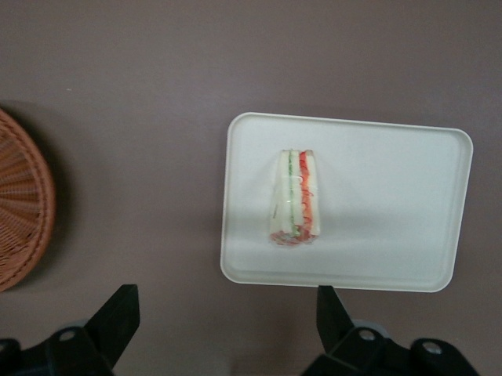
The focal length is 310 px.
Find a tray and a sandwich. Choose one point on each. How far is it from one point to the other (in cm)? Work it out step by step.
Tray: pixel (391, 204), depth ~ 48.4 cm
Sandwich: pixel (293, 197), depth ~ 40.4 cm
Gap across the image ~ 16.8 cm
Depth gap = 48.4 - 40.4 = 8.0 cm
Total distance = sqrt(gap across the image**2 + depth gap**2) = sqrt(16.8**2 + 8.0**2) = 18.6 cm
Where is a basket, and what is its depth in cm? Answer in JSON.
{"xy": [19, 204], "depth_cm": 45.2}
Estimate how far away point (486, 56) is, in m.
0.458
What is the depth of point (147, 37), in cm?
44.1
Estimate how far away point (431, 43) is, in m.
0.454
